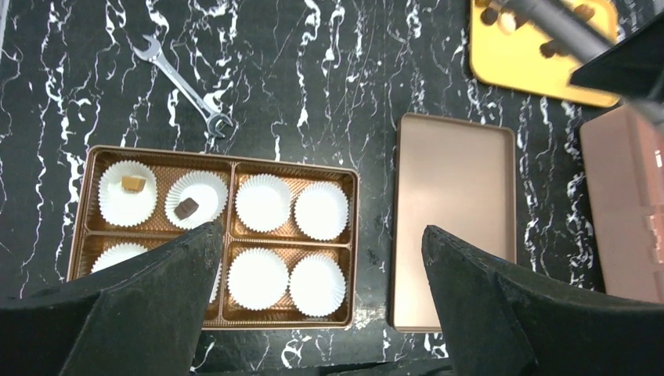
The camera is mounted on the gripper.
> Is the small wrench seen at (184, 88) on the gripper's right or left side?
left
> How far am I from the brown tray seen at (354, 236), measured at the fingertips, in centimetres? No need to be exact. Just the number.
29
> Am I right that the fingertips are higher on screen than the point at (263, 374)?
yes
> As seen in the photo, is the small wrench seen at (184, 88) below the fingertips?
no
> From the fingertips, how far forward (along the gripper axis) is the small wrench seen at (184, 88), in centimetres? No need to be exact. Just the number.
32
